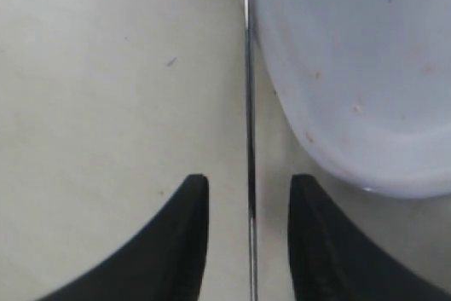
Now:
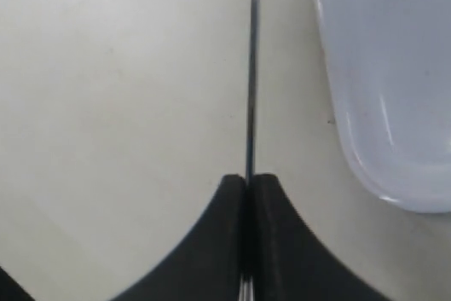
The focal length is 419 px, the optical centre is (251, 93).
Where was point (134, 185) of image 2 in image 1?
[71, 205]
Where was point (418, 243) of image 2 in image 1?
[417, 231]
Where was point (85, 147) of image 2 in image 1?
[9, 169]
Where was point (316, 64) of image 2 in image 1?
[243, 18]
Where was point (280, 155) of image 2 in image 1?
[224, 145]
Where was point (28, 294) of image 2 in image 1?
out of view
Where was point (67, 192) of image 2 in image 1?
[6, 221]
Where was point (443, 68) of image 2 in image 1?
out of view
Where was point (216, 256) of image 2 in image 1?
on the gripper
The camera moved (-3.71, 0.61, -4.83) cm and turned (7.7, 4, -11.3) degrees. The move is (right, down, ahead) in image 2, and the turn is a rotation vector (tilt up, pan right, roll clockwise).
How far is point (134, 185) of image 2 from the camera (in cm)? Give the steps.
Match in image 1: (71, 205)
Lens distortion: small
Corrected for the turn = (71, 205) rotated by (-7.7, -4, 11.3) degrees = (1, 229)
Parallax in x = 1 - 134 = -133 px
Pixels from centre = 1 - 251 = -250 px
Depth = (focal length * move right - pixels from centre * move ahead) / parallax = (419 * (-3.71) - (-250) * (-4.83)) / (-133) = (-1554.49 - 1207.5) / (-133) = -2761.99 / (-133) = 20.8 cm
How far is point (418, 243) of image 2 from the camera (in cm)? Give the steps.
Match in image 1: (417, 231)
Lens distortion: small
Corrected for the turn = (417, 231) rotated by (-7.7, -4, 11.3) degrees = (356, 321)
Parallax in y = 321 - 243 = 78 px
Pixels from centre = 321 - 93 = 228 px
Depth = (focal length * move down - pixels from centre * move ahead) / parallax = (419 * 0.61 - 228 * (-4.83)) / 78 = (255.59 - (-1101.24)) / 78 = 1356.83 / 78 = 17.4 cm
